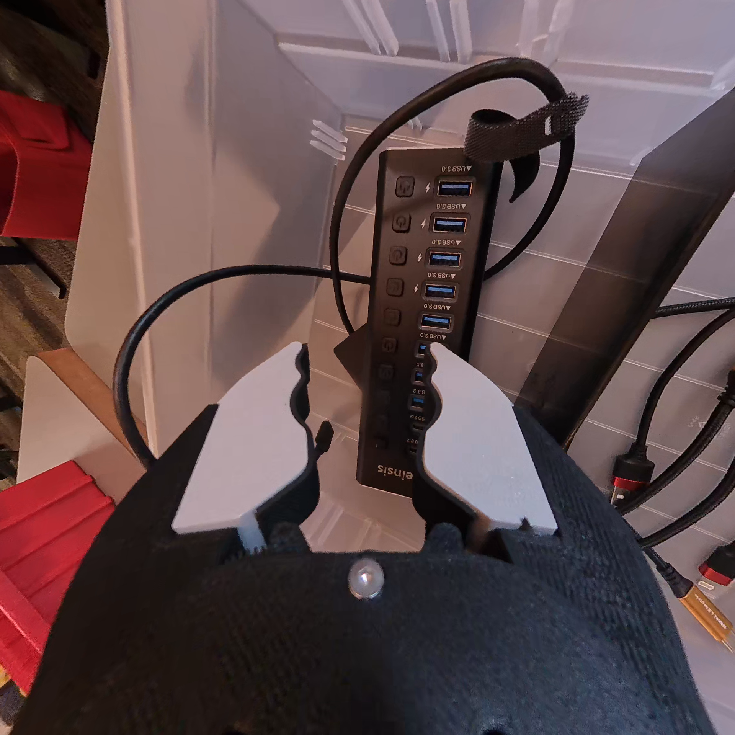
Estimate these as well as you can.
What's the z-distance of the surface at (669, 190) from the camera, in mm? 86 millimetres
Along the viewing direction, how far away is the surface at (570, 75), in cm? 8.6 centimetres
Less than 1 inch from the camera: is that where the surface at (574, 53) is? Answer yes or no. no
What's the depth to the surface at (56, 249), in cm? 148.5 centimetres
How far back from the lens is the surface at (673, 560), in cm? 16.2 centimetres
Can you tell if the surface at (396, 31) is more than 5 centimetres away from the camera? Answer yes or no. yes
